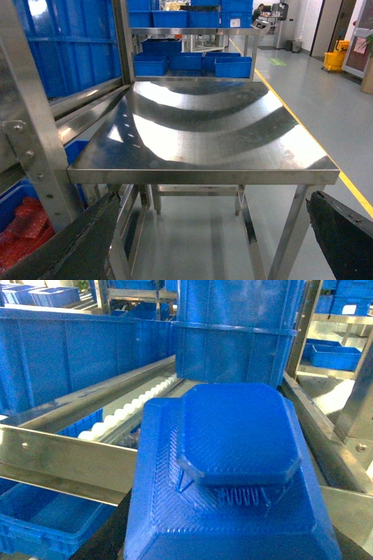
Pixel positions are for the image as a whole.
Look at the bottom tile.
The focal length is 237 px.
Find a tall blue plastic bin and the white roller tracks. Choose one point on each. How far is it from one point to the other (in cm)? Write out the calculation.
Tall blue plastic bin: at (233, 333), depth ≈ 66.1 cm
White roller tracks: at (131, 410), depth ≈ 49.1 cm
Gap across the image ≈ 33.5 cm
Depth gap = 66.1 - 49.1 = 17.0 cm
Total distance = √(gap across the image² + depth gap²) = √(33.5² + 17.0²) = 37.6 cm
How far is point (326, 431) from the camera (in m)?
0.38
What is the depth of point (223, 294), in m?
0.63
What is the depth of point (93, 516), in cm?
71.2
